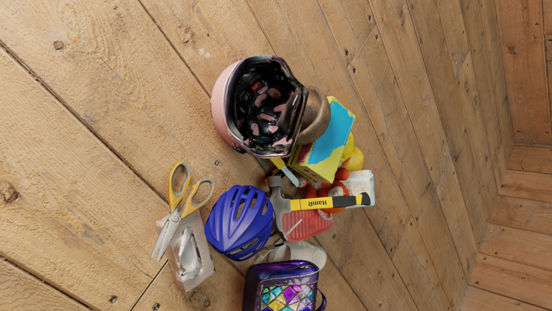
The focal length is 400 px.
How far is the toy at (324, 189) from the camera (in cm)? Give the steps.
Edge pixels: (339, 167), (339, 212)
Actual span across the line of sight ≈ 13.5 cm
Apparent span = 212 - 167 = 45 px
Distance from the camera = focal length * actual span / apparent span = 400 * 13.5 / 45 = 120.0 cm
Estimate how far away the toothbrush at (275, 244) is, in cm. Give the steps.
Edge pixels: (253, 264), (301, 219)
Actual span across the line of sight ≈ 18.0 cm
Apparent span = sqrt((301 - 253)^2 + (264 - 219)^2) = 66 px
Distance from the camera = focal length * actual span / apparent span = 400 * 18.0 / 66 = 109.1 cm
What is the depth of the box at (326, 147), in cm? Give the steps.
Edge pixels: (348, 110), (305, 177)
Actual span across the line of sight ≈ 22.3 cm
Apparent span = sqrt((348 - 305)^2 + (177 - 110)^2) = 80 px
Distance from the camera = focal length * actual span / apparent span = 400 * 22.3 / 80 = 111.5 cm
